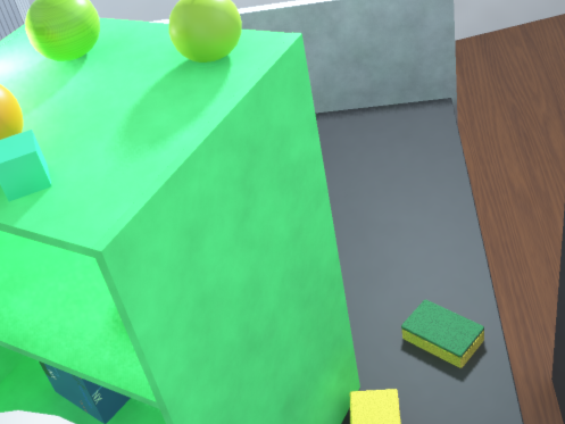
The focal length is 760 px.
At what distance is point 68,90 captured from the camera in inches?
27.83

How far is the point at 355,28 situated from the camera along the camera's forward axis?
146.0cm

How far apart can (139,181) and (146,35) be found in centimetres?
25.2

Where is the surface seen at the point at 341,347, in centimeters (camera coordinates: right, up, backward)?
(7.3, -16.7, -96.0)

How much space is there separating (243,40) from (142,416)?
42.2cm

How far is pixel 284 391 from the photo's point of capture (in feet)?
2.732

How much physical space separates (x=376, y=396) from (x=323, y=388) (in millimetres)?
92

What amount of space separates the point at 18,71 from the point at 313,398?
1.624 ft

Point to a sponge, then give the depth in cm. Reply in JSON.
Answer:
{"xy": [442, 333], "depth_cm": 106.2}

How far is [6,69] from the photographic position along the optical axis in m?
0.765

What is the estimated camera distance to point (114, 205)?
55.6 centimetres

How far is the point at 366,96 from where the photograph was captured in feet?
5.102

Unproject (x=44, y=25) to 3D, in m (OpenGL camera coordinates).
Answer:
(-0.225, 0.177, -0.709)

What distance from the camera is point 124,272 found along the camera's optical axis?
0.544 meters

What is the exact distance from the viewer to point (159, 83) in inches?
27.04

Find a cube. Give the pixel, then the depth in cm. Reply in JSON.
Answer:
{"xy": [19, 165], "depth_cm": 56.8}
